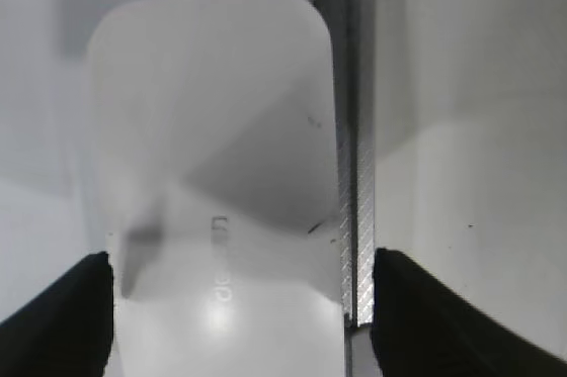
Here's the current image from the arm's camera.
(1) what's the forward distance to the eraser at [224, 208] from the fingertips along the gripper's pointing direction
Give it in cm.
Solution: 1.0 centimetres
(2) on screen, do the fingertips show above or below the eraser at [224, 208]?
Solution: below
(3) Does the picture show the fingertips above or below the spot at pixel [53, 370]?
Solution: above
